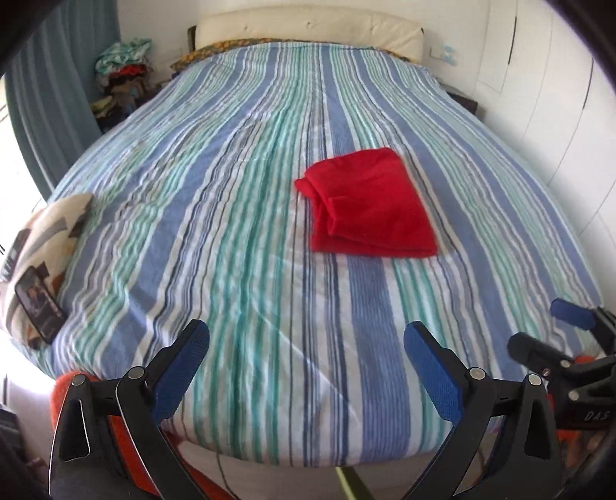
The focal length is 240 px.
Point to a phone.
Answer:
[40, 303]

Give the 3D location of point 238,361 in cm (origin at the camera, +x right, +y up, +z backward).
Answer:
(-7.4, -11.7, -24.0)

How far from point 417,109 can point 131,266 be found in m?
1.052

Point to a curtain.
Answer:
[50,96]

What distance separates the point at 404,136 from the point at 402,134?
0.010 meters

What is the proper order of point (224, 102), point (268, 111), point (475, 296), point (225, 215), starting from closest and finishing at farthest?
point (475, 296) < point (225, 215) < point (268, 111) < point (224, 102)

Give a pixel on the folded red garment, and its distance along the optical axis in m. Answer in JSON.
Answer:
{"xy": [370, 204], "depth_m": 0.340}

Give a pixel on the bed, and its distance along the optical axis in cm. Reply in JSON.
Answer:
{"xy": [250, 215], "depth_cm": 37.5}

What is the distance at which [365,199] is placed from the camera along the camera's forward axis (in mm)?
347

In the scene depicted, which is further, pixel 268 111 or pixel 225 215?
pixel 268 111

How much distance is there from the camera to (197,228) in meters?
0.360

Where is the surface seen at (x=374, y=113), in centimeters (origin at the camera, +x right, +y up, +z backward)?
(23.4, 47.5, -67.3)

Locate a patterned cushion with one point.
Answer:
[46,231]

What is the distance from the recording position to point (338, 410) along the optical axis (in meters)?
0.208

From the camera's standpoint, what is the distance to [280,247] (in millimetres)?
337

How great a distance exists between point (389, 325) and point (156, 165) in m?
0.623

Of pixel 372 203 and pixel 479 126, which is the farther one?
pixel 479 126

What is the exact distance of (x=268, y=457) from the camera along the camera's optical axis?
18.6cm

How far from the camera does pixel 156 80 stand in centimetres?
139.6

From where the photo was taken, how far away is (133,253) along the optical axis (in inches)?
13.04

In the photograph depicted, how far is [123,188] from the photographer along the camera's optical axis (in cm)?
44.9

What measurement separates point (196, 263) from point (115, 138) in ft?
2.908
